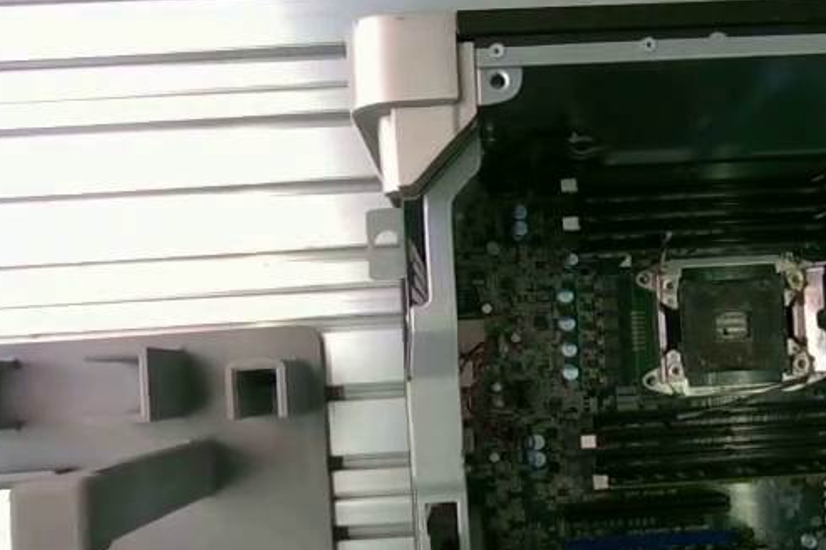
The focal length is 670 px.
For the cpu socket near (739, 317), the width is 3 inches.
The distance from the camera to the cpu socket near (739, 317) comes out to 14 inches.
